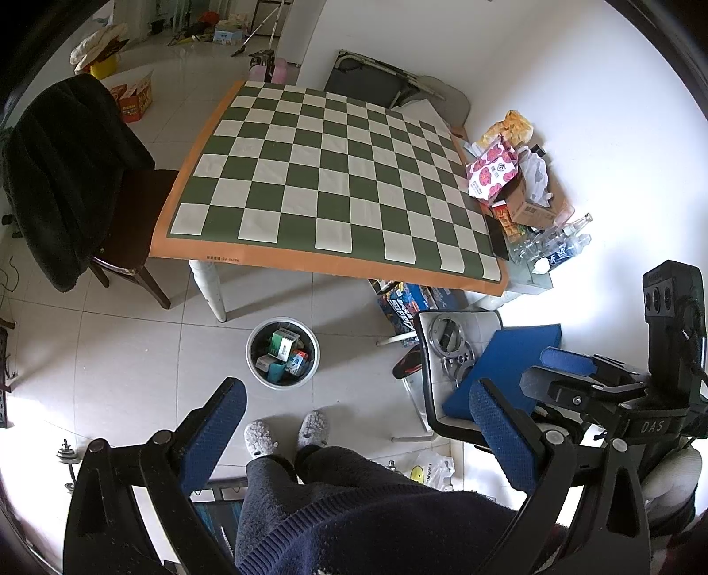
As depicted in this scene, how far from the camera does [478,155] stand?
831 mm

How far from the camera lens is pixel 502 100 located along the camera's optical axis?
34.51 inches

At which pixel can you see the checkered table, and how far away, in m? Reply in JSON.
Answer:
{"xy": [283, 261], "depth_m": 0.482}

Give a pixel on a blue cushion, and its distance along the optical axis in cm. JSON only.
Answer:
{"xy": [500, 367], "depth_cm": 76.6}

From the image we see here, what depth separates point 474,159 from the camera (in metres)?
0.830

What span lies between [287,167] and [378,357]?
3.020 feet

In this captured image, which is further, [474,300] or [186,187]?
[474,300]

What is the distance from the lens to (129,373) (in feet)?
2.804

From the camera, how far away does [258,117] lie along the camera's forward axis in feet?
1.896

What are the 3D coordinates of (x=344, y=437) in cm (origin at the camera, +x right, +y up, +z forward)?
(-4.9, -58.0, 106.0)

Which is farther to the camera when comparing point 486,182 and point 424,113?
point 424,113

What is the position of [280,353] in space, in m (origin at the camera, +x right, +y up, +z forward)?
(-0.260, -0.177, 0.895)

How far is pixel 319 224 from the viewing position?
50.7cm

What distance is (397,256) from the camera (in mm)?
537

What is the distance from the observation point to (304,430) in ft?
3.163

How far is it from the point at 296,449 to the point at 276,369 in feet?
1.229

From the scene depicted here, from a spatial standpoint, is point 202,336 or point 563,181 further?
point 202,336

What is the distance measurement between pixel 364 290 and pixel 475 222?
730 mm

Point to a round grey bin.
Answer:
(254, 350)

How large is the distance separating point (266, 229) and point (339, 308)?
807mm
